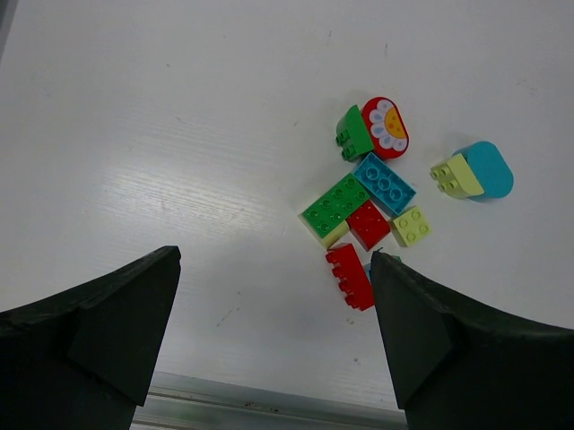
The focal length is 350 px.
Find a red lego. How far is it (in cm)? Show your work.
Position in the image: (355, 286)
Edges: (337, 246), (365, 309)
Size in the image = √((365 - 337)² + (309 - 246)²) = 69 px
Physical size ≈ 6.6 cm
Depth = focal length · physical size / size in the image = 350 · 6.6 / 69 = 33.5 cm
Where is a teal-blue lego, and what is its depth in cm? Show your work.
Position in the image: (487, 163)
Edges: (474, 143), (496, 198)
Size in the image = √((496 - 474)² + (198 - 143)²) = 59 px
Physical size ≈ 6.1 cm
Depth = focal length · physical size / size in the image = 350 · 6.1 / 59 = 36.2 cm
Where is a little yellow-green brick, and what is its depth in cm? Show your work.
Position in the image: (457, 181)
Edges: (445, 162), (466, 196)
Size in the image = √((466 - 445)² + (196 - 162)²) = 40 px
Physical size ≈ 4.2 cm
Depth = focal length · physical size / size in the image = 350 · 4.2 / 40 = 36.8 cm
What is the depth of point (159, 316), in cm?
12.9
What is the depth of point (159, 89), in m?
0.350
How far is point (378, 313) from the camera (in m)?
0.136
